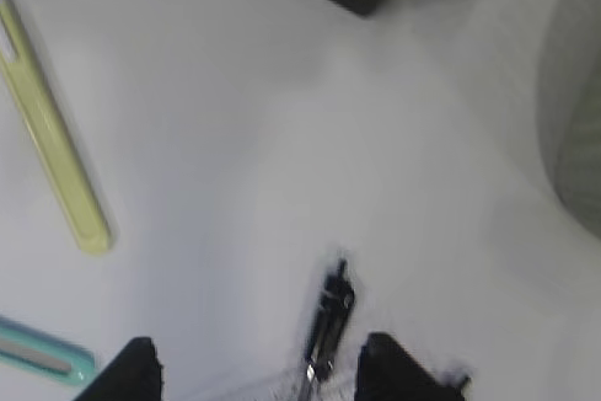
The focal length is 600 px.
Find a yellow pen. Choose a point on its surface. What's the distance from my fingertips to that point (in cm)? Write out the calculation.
Where the fingertips would meet: pixel (254, 353), depth ≈ 12.1 cm
Yellow pen: pixel (3, 27), depth ≈ 27.2 cm
Ahead = object depth − fingertip depth = 27.2 − 12.1 = 15.1 cm
Right of the fingertips ≈ -11.4 cm
Down from the fingertips ≈ -11.4 cm
Distance = √(ahead² + right² + down²) = √(15.1² + (-11.4)² + (-11.4)²) = 22.1 cm
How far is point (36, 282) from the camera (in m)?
0.293
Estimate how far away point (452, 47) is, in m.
0.294
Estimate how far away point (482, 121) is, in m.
0.298
